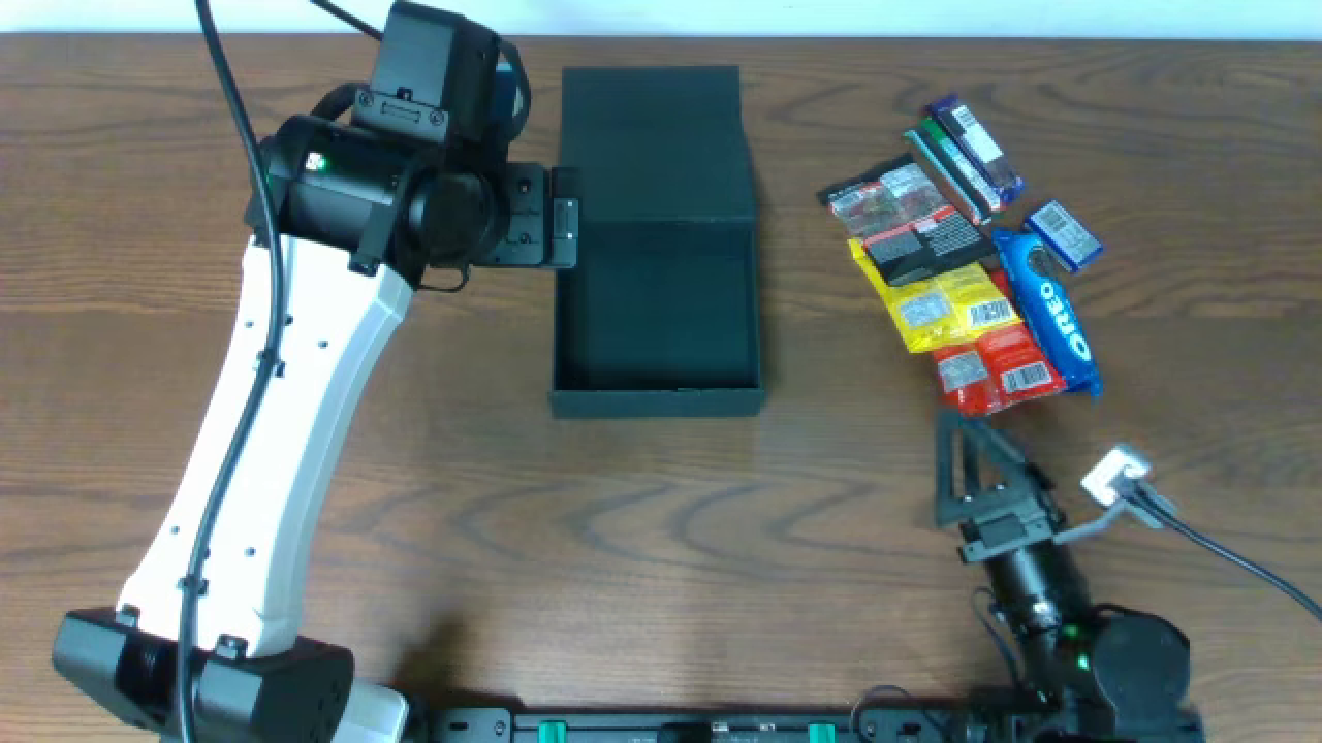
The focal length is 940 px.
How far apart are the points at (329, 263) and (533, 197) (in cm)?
20.2
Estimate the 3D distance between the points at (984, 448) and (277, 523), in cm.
43.4
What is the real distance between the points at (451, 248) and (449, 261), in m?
0.06
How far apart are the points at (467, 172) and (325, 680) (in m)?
0.29
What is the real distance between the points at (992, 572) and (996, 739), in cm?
13.3
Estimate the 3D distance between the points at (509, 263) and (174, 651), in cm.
28.9
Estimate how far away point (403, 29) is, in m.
0.47
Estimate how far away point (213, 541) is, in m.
0.40
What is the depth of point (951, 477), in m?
0.62
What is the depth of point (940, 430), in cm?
63.7
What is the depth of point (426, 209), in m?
0.44
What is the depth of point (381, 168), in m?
0.42
